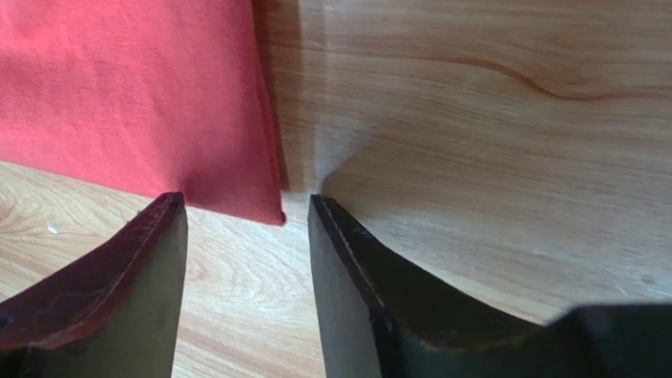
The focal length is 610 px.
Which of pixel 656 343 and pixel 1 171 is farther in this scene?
pixel 1 171

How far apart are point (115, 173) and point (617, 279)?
0.412 feet

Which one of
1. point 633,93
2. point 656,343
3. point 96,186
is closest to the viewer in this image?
point 656,343

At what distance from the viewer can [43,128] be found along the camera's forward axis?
0.166m

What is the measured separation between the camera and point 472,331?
73mm

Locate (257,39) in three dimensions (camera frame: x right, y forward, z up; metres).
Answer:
(-0.017, 0.128, 0.032)

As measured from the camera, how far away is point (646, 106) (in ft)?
0.347

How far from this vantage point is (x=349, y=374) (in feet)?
0.330

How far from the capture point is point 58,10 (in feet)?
0.446

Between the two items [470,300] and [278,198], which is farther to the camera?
[278,198]

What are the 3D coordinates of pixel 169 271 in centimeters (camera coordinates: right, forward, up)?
(-3.2, 11.5, -1.6)

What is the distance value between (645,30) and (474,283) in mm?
69

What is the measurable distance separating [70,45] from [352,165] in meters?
0.076

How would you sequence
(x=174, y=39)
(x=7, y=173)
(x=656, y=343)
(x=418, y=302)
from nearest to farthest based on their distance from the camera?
1. (x=656, y=343)
2. (x=418, y=302)
3. (x=174, y=39)
4. (x=7, y=173)

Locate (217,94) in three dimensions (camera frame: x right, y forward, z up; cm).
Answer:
(-2.7, 13.2, 2.1)

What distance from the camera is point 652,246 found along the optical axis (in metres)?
0.122

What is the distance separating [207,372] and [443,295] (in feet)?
0.567

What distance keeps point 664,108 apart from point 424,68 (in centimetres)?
3.9

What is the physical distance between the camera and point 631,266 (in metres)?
0.127

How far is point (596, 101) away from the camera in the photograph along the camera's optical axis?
0.355 ft

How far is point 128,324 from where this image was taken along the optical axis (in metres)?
0.082

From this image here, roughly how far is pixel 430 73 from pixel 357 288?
4.8cm
